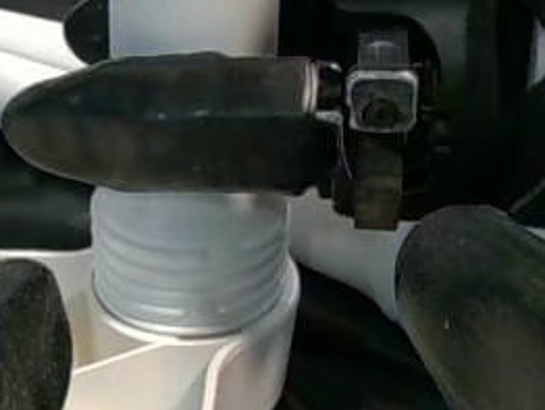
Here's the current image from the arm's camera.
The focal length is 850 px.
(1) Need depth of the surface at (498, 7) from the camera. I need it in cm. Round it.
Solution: 15
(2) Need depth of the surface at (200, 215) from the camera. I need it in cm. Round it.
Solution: 17
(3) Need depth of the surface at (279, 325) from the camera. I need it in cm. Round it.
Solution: 19
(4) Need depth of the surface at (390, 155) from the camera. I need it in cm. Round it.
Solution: 14
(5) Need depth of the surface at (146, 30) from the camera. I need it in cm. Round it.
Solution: 15
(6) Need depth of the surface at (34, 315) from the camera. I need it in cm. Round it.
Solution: 9
